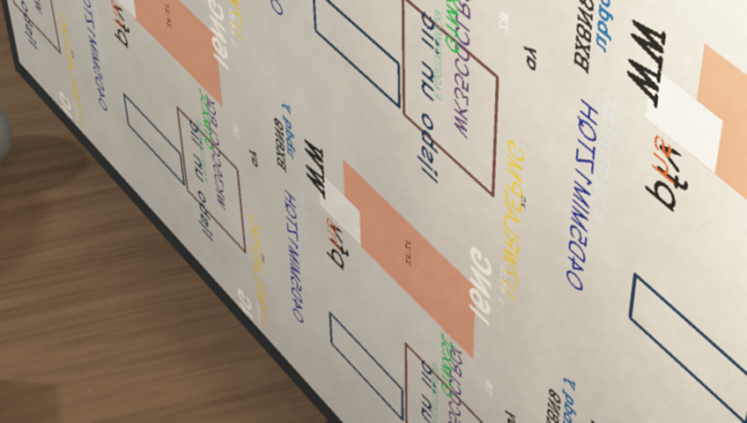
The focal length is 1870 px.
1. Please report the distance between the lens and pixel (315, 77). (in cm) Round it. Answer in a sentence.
From the lens, pixel (315, 77) is about 60 cm away.
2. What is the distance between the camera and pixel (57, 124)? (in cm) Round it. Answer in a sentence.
Pixel (57, 124) lies at roughly 101 cm from the camera.
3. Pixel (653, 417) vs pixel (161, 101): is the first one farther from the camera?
no
